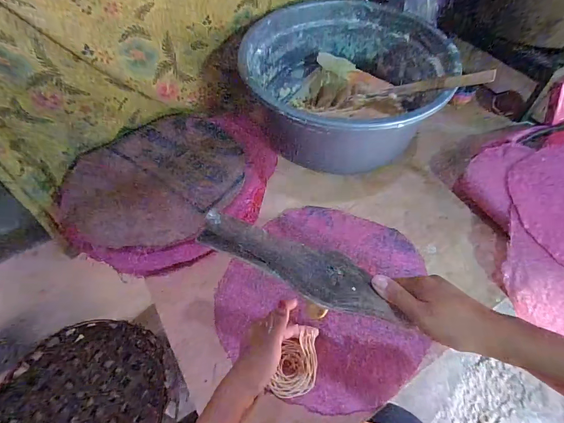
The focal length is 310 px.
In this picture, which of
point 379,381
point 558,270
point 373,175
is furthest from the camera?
point 373,175

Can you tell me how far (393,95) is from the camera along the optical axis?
0.60 metres

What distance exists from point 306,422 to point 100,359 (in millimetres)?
658

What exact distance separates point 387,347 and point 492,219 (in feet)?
1.04

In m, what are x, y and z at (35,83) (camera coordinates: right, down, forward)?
(-0.434, -0.224, 0.586)

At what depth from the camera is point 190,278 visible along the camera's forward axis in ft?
1.75

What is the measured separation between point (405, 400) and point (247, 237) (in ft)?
4.05

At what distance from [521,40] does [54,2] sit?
890 millimetres

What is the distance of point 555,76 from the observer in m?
0.66

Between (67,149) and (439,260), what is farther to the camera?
(67,149)

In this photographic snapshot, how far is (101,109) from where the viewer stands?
0.68 metres

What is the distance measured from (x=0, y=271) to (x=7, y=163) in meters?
0.45

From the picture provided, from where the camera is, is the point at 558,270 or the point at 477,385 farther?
the point at 477,385

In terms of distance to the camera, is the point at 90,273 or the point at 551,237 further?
the point at 90,273

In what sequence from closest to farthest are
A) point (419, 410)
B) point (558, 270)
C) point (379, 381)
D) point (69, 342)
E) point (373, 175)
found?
point (379, 381) → point (558, 270) → point (373, 175) → point (69, 342) → point (419, 410)

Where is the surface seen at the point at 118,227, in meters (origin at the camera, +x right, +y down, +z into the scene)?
(-0.292, 0.030, 0.579)

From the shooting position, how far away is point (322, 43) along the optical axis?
2.600 feet

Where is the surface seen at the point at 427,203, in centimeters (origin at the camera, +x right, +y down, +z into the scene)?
(30.0, -1.5, 63.0)

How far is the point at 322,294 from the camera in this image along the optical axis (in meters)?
0.33

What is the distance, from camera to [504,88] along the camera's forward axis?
2.399 ft

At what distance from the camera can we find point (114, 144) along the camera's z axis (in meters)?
0.74

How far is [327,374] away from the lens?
1.471 feet

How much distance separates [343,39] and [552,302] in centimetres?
71.3
